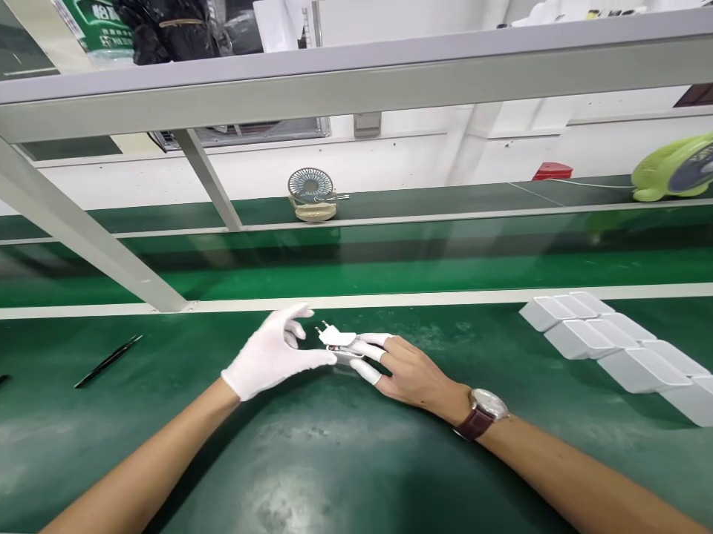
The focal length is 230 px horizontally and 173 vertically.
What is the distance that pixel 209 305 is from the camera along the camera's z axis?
1.547 ft

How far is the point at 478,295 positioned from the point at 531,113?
6.258ft

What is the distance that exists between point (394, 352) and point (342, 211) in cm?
89.6

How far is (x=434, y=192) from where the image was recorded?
1092 millimetres

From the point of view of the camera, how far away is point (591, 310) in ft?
1.41

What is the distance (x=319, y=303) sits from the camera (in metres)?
0.37

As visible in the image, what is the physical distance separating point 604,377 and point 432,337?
238mm

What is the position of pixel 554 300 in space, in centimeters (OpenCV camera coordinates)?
(34.0, 7.7, 44.6)

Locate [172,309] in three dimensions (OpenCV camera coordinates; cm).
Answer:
(-40.7, 12.6, 47.0)

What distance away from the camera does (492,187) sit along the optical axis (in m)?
1.10

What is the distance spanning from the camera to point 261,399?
0.33 meters

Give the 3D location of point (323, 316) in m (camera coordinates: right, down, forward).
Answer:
(-0.067, 0.130, 0.454)

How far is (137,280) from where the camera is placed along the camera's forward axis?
381 millimetres

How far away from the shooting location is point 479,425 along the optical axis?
27.5cm

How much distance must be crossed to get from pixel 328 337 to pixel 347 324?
0.11 m

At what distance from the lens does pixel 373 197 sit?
1.07 m
